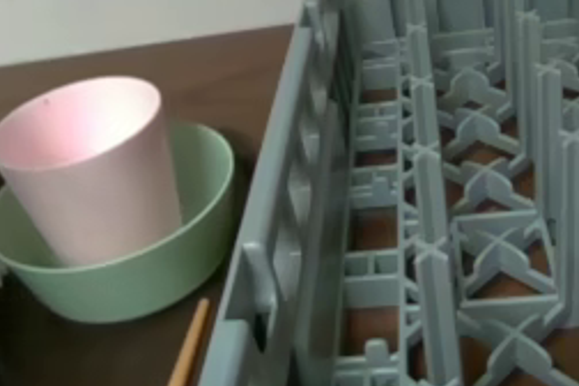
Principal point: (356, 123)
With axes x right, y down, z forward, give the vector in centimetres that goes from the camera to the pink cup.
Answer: (-9.8, 1.7, 30.4)
